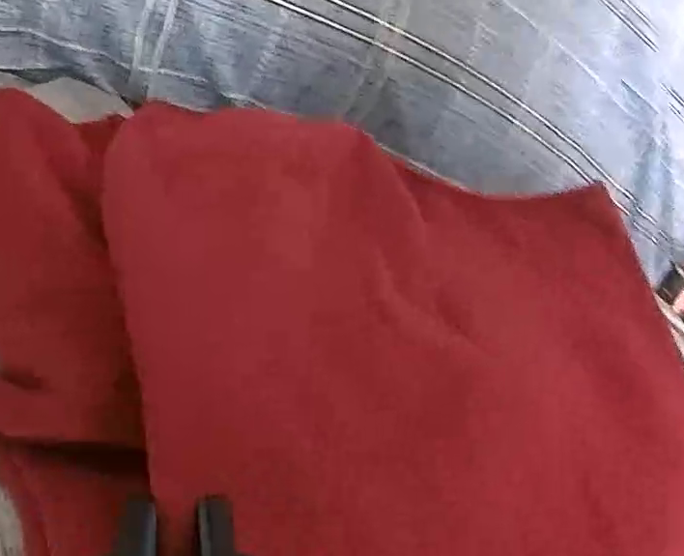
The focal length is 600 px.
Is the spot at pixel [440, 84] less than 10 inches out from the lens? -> No.
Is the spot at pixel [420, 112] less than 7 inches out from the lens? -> No.
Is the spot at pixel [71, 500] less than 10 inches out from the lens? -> Yes.
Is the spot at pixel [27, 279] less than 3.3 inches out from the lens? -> No.
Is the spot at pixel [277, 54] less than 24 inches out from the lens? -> Yes.
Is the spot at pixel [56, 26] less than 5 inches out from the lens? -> No.
